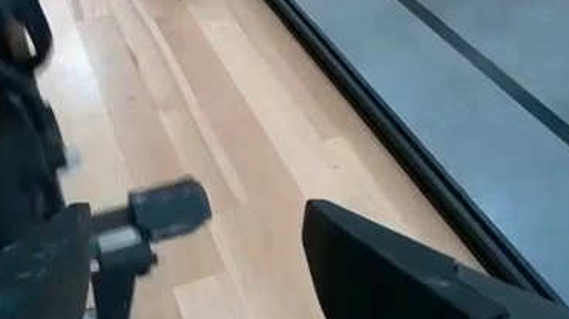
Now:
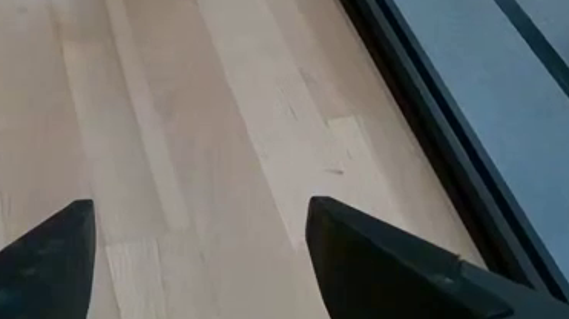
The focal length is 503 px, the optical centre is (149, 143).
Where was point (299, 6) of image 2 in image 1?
[299, 79]
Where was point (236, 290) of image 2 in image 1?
[283, 234]
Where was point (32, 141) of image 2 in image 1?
[151, 167]
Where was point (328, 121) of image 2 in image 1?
[326, 141]
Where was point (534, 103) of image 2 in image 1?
[542, 159]
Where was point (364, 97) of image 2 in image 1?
[346, 126]
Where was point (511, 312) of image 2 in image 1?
on the gripper
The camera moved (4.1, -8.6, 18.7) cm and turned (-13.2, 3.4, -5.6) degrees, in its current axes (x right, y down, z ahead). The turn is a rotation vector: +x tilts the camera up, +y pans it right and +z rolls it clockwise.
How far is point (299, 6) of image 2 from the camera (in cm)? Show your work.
Same point in image 1: (299, 79)
Lens distortion: small
Corrected for the turn = (299, 79) rotated by (13.2, -3.4, 5.6) degrees = (286, -28)
Disparity in y = -28 − 6 = -34 px
Pixels from centre = -28 − 143 = -171 px
Depth = (focal length × move down − pixels from centre × move ahead) ÷ disparity = (503 × (-8.6) − (-171) × 18.7) ÷ (-34) = (-4325.8 − (-3197.7)) ÷ (-34) = -1128.1 ÷ (-34) = 33.2 cm
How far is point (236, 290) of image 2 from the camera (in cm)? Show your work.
Same point in image 1: (283, 234)
Lens distortion: small
Corrected for the turn = (283, 234) rotated by (13.2, -3.4, 5.6) degrees = (246, 128)
Disparity in y = 128 − 290 = -162 px
Pixels from centre = 128 − 143 = -15 px
Depth = (focal length × move down − pixels from centre × move ahead) ÷ disparity = (503 × (-8.6) − (-15) × 18.7) ÷ (-162) = (-4325.8 − (-280.5)) ÷ (-162) = -4045.3 ÷ (-162) = 25.0 cm
